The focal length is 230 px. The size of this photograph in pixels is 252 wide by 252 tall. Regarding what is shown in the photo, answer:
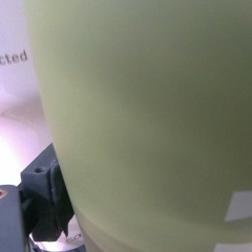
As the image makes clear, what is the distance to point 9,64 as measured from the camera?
90 millimetres

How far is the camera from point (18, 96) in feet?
0.30

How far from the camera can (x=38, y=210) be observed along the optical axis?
0.234 ft

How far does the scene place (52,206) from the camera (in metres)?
0.07

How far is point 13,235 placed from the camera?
52mm

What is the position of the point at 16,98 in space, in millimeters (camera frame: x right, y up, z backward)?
(-41, 10, -90)

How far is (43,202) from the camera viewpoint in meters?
0.07

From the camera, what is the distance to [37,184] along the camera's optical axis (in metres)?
0.07

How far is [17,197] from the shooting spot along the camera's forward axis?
64 millimetres

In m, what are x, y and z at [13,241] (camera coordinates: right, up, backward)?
(-0.024, -0.025, -0.050)

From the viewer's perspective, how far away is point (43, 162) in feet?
0.24

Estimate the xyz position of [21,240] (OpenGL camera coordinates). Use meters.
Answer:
(-0.022, -0.024, -0.051)
